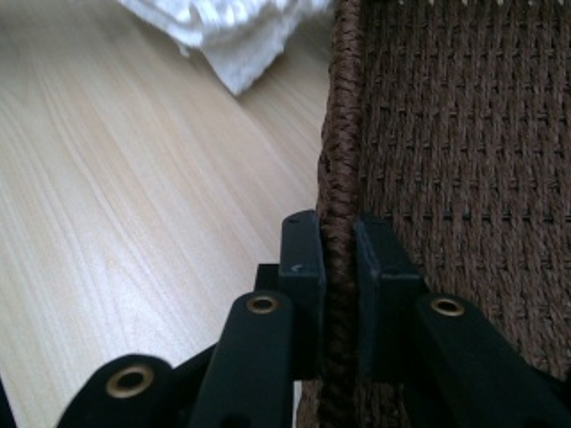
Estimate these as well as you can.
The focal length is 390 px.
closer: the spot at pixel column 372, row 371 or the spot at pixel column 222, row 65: the spot at pixel column 372, row 371
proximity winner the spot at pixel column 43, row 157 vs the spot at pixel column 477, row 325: the spot at pixel column 477, row 325
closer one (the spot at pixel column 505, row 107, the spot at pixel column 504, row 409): the spot at pixel column 504, row 409
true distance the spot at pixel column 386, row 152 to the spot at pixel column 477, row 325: 16.2 cm
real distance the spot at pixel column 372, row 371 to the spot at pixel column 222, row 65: 22.9 cm
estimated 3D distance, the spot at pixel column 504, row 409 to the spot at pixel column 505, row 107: 22.3 cm
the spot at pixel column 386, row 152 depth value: 21.5 cm
